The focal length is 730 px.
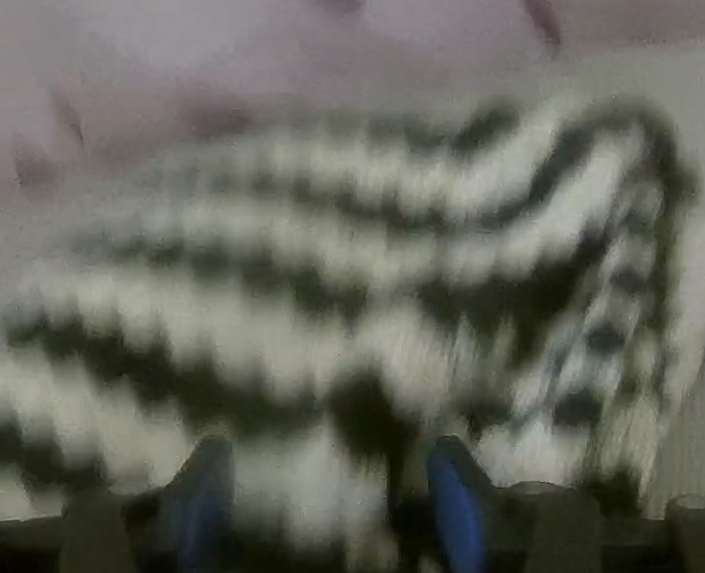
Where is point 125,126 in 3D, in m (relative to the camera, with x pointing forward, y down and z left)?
(0.592, -0.134, 0.189)

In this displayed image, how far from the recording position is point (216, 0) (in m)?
0.503

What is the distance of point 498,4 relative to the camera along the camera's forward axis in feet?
1.467

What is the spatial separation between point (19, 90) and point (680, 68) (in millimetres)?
553

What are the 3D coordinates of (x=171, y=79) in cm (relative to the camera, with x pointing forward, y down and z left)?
(55.3, -16.1, 14.1)

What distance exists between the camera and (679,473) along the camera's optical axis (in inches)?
7.16

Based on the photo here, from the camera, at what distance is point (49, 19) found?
0.521 m

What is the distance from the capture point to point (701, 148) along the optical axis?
312 millimetres

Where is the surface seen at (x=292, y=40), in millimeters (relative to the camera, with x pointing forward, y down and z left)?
(511, -176, 43)

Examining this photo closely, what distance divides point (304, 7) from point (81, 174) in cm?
29.5

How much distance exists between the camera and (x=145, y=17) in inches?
20.38

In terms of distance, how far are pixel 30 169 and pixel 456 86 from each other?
0.443 meters

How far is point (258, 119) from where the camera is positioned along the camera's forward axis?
561 millimetres

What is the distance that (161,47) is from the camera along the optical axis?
1.751 ft

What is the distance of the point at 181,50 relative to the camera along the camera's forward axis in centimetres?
53.3
